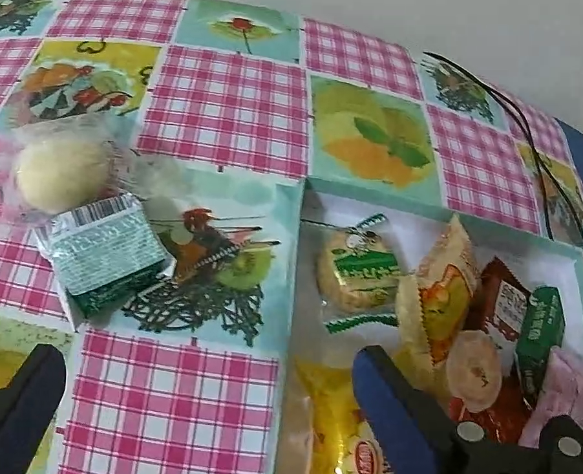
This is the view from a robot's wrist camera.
From the lens, the green-and-white packet @ (108, 258) is about 18.9 centimetres away.
Between the green-and-white packet @ (108, 258) and the checked tablecloth @ (170, 437), the distance is 10.0 centimetres.
Of the yellow packet @ (343, 464) and the surface at (197, 67), the shallower in depth is the yellow packet @ (343, 464).
The estimated depth of the checked tablecloth @ (170, 437) from the camera is 18.0 centimetres.
From the yellow packet @ (343, 464) to the surface at (348, 193) it is 16.0 centimetres.
Taking depth into account, the surface at (257, 178) and the surface at (48, 335) are 16.7 centimetres apart.
